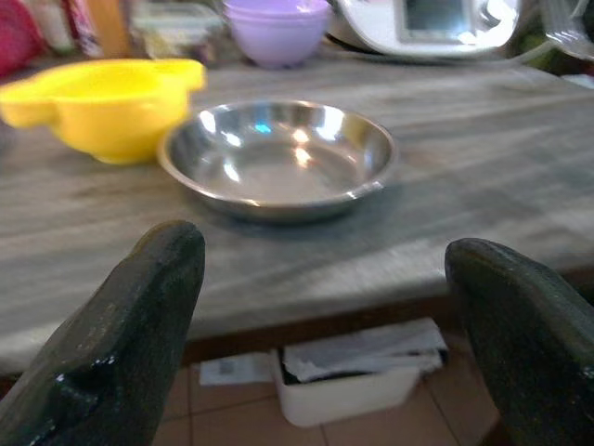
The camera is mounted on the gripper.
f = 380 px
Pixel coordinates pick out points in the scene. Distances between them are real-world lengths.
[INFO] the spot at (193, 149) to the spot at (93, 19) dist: 30.7cm
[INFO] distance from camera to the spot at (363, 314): 20.7cm
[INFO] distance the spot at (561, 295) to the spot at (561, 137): 36.6cm
